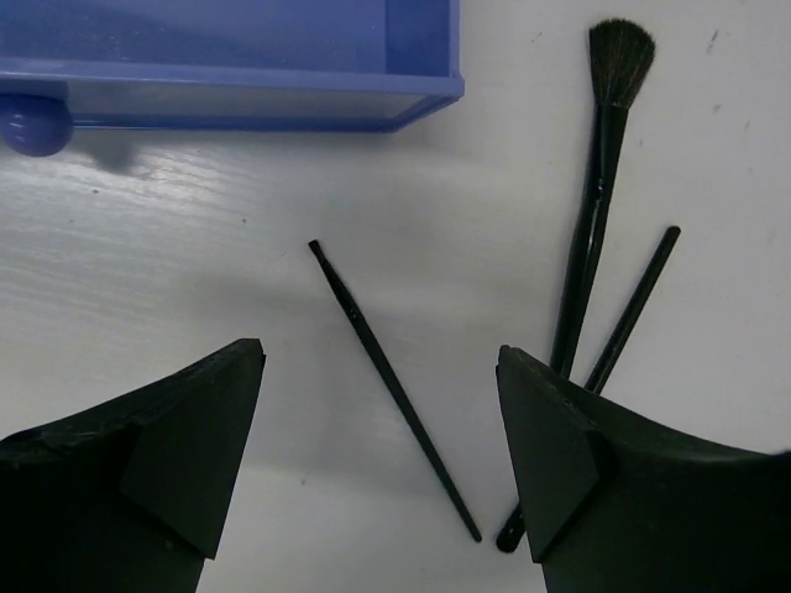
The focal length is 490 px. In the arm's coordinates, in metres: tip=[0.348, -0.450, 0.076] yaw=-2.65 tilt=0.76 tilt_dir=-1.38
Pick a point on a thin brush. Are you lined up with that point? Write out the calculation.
Thin brush: pixel (393, 389)
Going straight down, the gripper lands at: (346, 320)
Offset right in the image ≈ 0.020 m
Offset up in the image ≈ -0.031 m
Image right, in the arm's axes = (cos(yaw), sin(yaw)) = (cos(-2.65), sin(-2.65)) = (-0.882, -0.472)
Image up, in the arm's axes = (-sin(yaw), cos(yaw)) = (0.472, -0.882)
Move = offset right × image right + offset up × image up = 0.020 × (-0.882, -0.472) + (-0.031) × (0.472, -0.882) = (-0.032, 0.018) m
Target = tip + move = (0.348, -0.450) + (-0.032, 0.018) = (0.316, -0.432) m
Length of the move = √((-0.032)² + 0.018²) = 0.037 m
Lined up (within 0.02 m)? 0.037 ≥ 0.02, so no
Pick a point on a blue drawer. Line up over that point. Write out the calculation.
Blue drawer: pixel (249, 87)
Going straight down, the gripper lands at: (346, 320)
Offset right in the image ≈ -0.035 m
Offset up in the image ≈ 0.073 m
Image right, in the arm's axes = (cos(yaw), sin(yaw)) = (cos(-2.65), sin(-2.65)) = (-0.882, -0.472)
Image up, in the arm's axes = (-sin(yaw), cos(yaw)) = (0.472, -0.882)
Move = offset right × image right + offset up × image up = -0.035 × (-0.882, -0.472) + 0.073 × (0.472, -0.882) = (0.065, -0.048) m
Target = tip + move = (0.348, -0.450) + (0.065, -0.048) = (0.413, -0.498) m
Length of the move = √(0.065² + (-0.048)²) = 0.081 m
Lined up before moving (within 0.02 m)? 0.081 ≥ 0.02, so no
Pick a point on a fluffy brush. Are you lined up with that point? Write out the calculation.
Fluffy brush: pixel (593, 199)
Going straight down, the gripper lands at: (346, 320)
Offset right in the image ≈ 0.107 m
Offset up in the image ≈ 0.052 m
Image right, in the arm's axes = (cos(yaw), sin(yaw)) = (cos(-2.65), sin(-2.65)) = (-0.882, -0.472)
Image up, in the arm's axes = (-sin(yaw), cos(yaw)) = (0.472, -0.882)
Move = offset right × image right + offset up × image up = 0.107 × (-0.882, -0.472) + 0.052 × (0.472, -0.882) = (-0.070, -0.096) m
Target = tip + move = (0.348, -0.450) + (-0.070, -0.096) = (0.278, -0.546) m
Length of the move = √((-0.070)² + (-0.096)²) = 0.119 m
Lined up (within 0.02 m)? 0.119 ≥ 0.02, so no
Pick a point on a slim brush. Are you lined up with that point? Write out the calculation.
Slim brush: pixel (633, 310)
Going straight down, the gripper lands at: (346, 320)
Offset right in the image ≈ 0.135 m
Offset up in the image ≈ 0.000 m
Image right, in the arm's axes = (cos(yaw), sin(yaw)) = (cos(-2.65), sin(-2.65)) = (-0.882, -0.472)
Image up, in the arm's axes = (-sin(yaw), cos(yaw)) = (0.472, -0.882)
Move = offset right × image right + offset up × image up = 0.135 × (-0.882, -0.472) + 0.000 × (0.472, -0.882) = (-0.119, -0.064) m
Target = tip + move = (0.348, -0.450) + (-0.119, -0.064) = (0.229, -0.514) m
Length of the move = √((-0.119)² + (-0.064)²) = 0.135 m
Lined up (within 0.02 m)? 0.135 ≥ 0.02, so no
